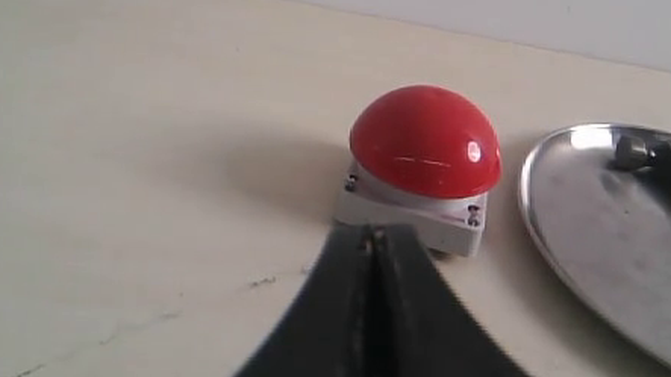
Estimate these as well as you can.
Estimate the red button's real width, not how big it looks in the image. In mm, please.
Around 76 millimetres
Estimate, in the real 3D scene, the distance from the red button @ (421, 138) to the silver plate @ (603, 227). In mm, please.
Around 168 millimetres
Which is nearer in depth, the red button or the silver plate?
The red button
